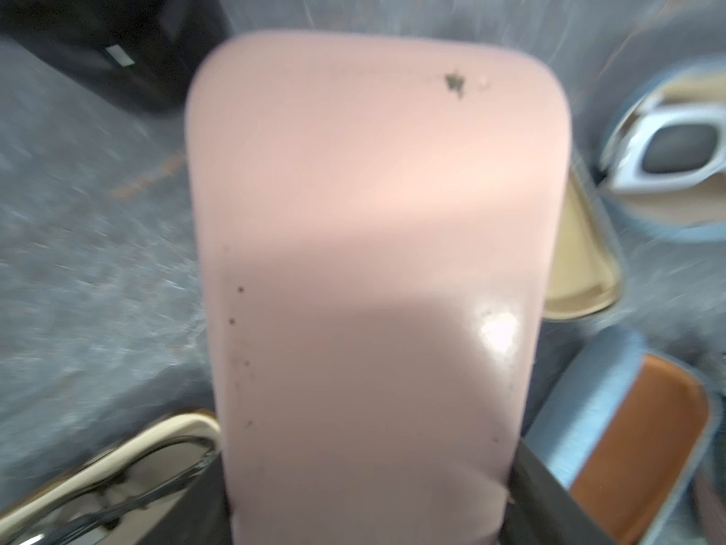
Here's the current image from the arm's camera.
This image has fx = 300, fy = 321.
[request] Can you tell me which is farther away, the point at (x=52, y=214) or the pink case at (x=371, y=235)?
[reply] the point at (x=52, y=214)
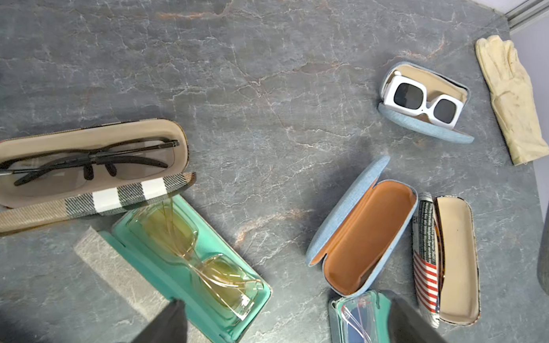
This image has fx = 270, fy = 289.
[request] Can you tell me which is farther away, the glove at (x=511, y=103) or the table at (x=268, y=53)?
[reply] the glove
